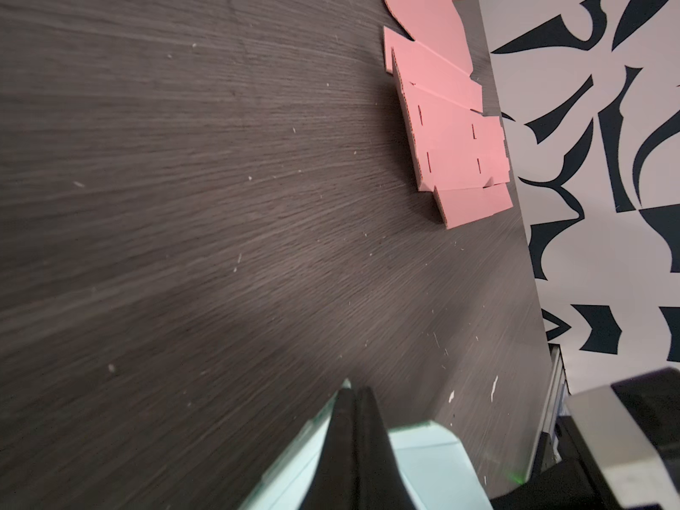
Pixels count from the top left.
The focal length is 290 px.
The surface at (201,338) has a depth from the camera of 130 mm.
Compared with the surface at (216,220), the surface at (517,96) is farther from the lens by 375 mm.
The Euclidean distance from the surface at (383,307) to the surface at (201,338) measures 129 mm.
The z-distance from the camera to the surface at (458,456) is 142 mm.
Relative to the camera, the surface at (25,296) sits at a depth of 96 mm.
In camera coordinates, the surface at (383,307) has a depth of 217 mm.
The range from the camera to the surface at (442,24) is 328 mm.
